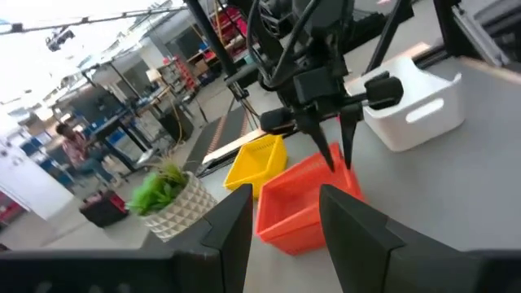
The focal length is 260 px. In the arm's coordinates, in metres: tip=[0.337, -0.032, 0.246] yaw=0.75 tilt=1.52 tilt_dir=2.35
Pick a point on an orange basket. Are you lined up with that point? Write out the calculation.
Orange basket: pixel (288, 228)
Where the gripper would land if lowered straight down: below the image
Gap right in the image ≈ -0.063 m
Gap up in the image ≈ 0.187 m
Image right, in the arm's axes = (cos(yaw), sin(yaw)) = (cos(0.75), sin(0.75)) = (0.732, 0.682)
Image up, in the arm's axes = (-sin(yaw), cos(yaw)) = (-0.682, 0.732)
Move = gap right × image right + gap up × image up = -0.063 × (0.732, 0.682) + 0.187 × (-0.682, 0.732) = (-0.174, 0.094) m
New position = tip + move = (0.337, -0.032) + (-0.174, 0.094) = (0.163, 0.062) m
Length of the move = √((-0.174)² + 0.094²) = 0.198 m
Lined up (within 0.02 m)? 0.198 ≥ 0.02, so no
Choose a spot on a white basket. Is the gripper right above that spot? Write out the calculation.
White basket: pixel (427, 114)
Where the gripper would land if lowered straight down: below the image
Gap right in the image ≈ 0.189 m
Gap up in the image ≈ 0.297 m
Image right, in the arm's axes = (cos(yaw), sin(yaw)) = (cos(0.75), sin(0.75)) = (0.732, 0.682)
Image up, in the arm's axes = (-sin(yaw), cos(yaw)) = (-0.682, 0.732)
Move = gap right × image right + gap up × image up = 0.189 × (0.732, 0.682) + 0.297 × (-0.682, 0.732) = (-0.064, 0.346) m
New position = tip + move = (0.337, -0.032) + (-0.064, 0.346) = (0.273, 0.314) m
Length of the move = √((-0.064)² + 0.346²) = 0.352 m
Lined up (within 0.02 m)? 0.352 ≥ 0.02, so no
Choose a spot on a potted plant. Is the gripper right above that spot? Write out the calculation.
Potted plant: pixel (171, 202)
Where the gripper would land if lowered straight down: below the image
Gap right in the image ≈ -0.264 m
Gap up in the image ≈ 0.313 m
Image right, in the arm's axes = (cos(yaw), sin(yaw)) = (cos(0.75), sin(0.75)) = (0.732, 0.682)
Image up, in the arm's axes = (-sin(yaw), cos(yaw)) = (-0.682, 0.732)
Move = gap right × image right + gap up × image up = -0.264 × (0.732, 0.682) + 0.313 × (-0.682, 0.732) = (-0.407, 0.049) m
New position = tip + move = (0.337, -0.032) + (-0.407, 0.049) = (-0.070, 0.017) m
Length of the move = √((-0.407)² + 0.049²) = 0.410 m
Lined up (within 0.02 m)? 0.410 ≥ 0.02, so no
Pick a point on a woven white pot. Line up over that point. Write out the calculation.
Woven white pot: pixel (194, 202)
Where the gripper would land if lowered straight down: below the image
Gap right in the image ≈ -0.232 m
Gap up in the image ≈ 0.323 m
Image right, in the arm's axes = (cos(yaw), sin(yaw)) = (cos(0.75), sin(0.75)) = (0.732, 0.682)
Image up, in the arm's axes = (-sin(yaw), cos(yaw)) = (-0.682, 0.732)
Move = gap right × image right + gap up × image up = -0.232 × (0.732, 0.682) + 0.323 × (-0.682, 0.732) = (-0.390, 0.078) m
New position = tip + move = (0.337, -0.032) + (-0.390, 0.078) = (-0.053, 0.046) m
Length of the move = √((-0.390)² + 0.078²) = 0.398 m
Lined up before moving (within 0.02 m)? 0.398 ≥ 0.02, so no
